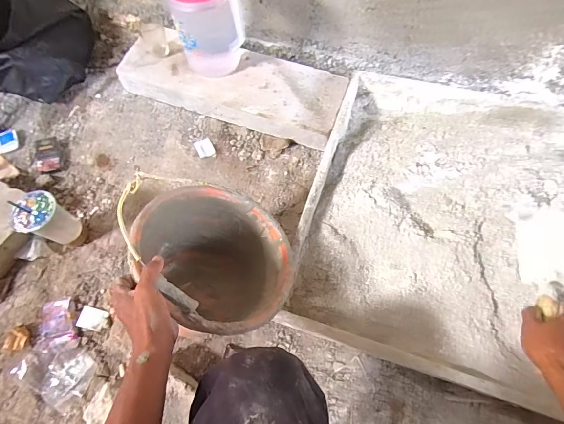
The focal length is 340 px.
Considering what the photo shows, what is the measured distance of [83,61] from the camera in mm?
983

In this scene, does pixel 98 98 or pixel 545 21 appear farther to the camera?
pixel 98 98

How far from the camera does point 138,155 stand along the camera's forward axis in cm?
88.0

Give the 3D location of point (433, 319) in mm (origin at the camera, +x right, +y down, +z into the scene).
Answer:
(275, 195, 618)

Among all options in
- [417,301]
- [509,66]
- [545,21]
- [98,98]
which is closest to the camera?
[417,301]

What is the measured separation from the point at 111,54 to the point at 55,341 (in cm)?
78.2

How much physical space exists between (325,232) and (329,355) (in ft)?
0.823

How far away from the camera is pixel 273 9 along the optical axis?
88.1 cm

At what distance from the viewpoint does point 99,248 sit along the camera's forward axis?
0.789 metres

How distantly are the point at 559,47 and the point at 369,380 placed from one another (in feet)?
2.673

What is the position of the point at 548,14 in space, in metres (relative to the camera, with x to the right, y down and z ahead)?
(0.543, -0.402, 0.695)

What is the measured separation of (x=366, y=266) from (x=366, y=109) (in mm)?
418

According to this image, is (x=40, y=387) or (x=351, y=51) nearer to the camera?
(x=40, y=387)

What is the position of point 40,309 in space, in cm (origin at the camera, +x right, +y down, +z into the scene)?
(-51.8, 20.8, 73.1)

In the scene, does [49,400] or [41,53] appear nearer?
[49,400]

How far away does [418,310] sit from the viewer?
63.1cm

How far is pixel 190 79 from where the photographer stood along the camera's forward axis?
853 millimetres

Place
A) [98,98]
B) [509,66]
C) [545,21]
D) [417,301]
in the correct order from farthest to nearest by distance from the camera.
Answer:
1. [98,98]
2. [509,66]
3. [545,21]
4. [417,301]

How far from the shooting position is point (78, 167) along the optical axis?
0.879 m

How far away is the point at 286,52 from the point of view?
37.42 inches

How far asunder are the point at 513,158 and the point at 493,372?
0.416 meters

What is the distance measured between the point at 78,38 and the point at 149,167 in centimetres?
45.4

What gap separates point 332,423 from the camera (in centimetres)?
65.6
